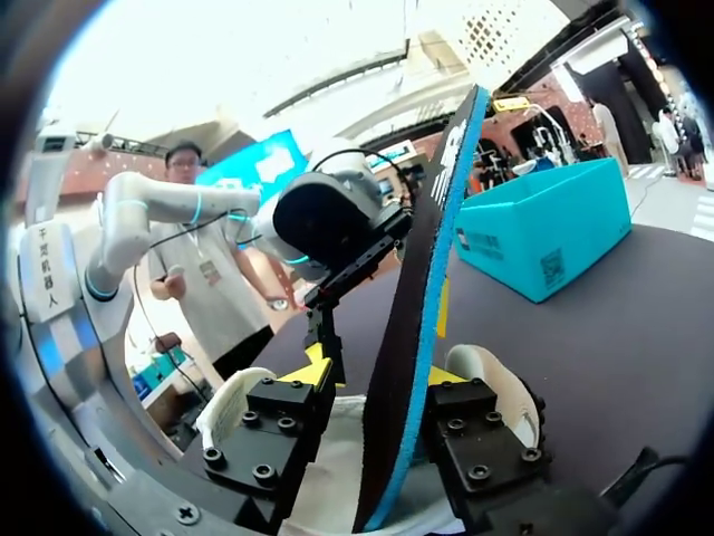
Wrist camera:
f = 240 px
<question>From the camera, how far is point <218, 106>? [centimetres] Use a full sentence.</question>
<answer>The depth of point <218, 106> is 325.8 centimetres.</answer>
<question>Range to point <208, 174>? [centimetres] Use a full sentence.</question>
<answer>Point <208, 174> has a depth from the camera of 119.6 centimetres.</answer>
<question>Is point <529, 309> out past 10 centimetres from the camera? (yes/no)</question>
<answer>yes</answer>
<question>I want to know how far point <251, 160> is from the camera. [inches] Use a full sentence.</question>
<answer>Point <251, 160> sits 50.2 inches from the camera.</answer>
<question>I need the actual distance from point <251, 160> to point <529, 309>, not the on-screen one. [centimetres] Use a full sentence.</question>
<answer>A straight line from point <251, 160> to point <529, 309> would be 164.2 centimetres long.</answer>
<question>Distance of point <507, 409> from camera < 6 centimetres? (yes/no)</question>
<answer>no</answer>
